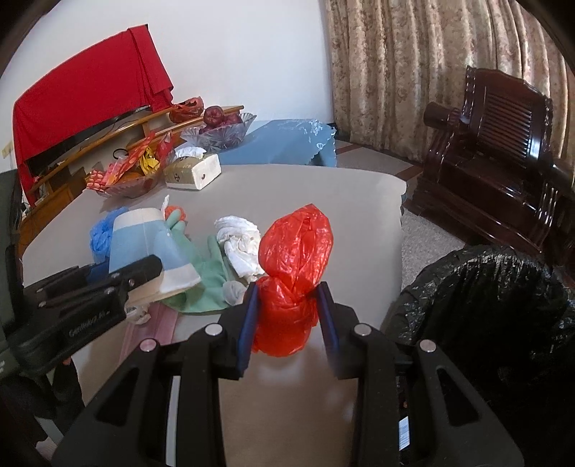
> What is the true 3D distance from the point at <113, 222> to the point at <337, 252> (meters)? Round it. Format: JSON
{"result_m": 0.38}
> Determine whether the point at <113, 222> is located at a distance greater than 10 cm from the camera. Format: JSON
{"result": true}
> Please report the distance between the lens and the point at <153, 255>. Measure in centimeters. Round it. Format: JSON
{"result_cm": 15}
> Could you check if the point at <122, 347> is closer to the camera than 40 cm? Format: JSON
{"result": true}
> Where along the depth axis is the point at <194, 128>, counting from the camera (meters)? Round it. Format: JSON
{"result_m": 0.68}
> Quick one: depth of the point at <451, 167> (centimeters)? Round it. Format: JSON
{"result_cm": 80}
